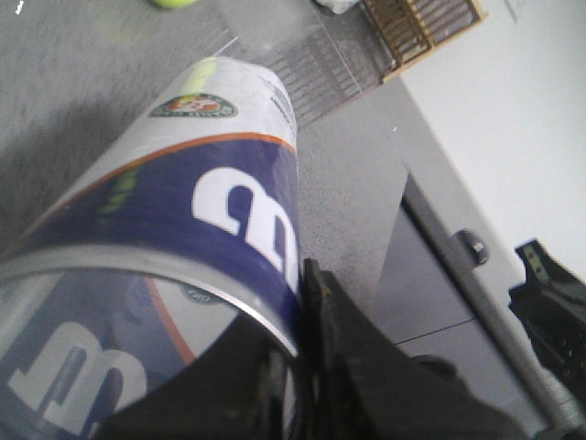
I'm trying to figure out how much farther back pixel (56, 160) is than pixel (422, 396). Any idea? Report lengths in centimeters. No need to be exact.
20cm

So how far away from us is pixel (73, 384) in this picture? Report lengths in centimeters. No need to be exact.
12cm

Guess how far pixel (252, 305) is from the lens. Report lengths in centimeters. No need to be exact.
9cm

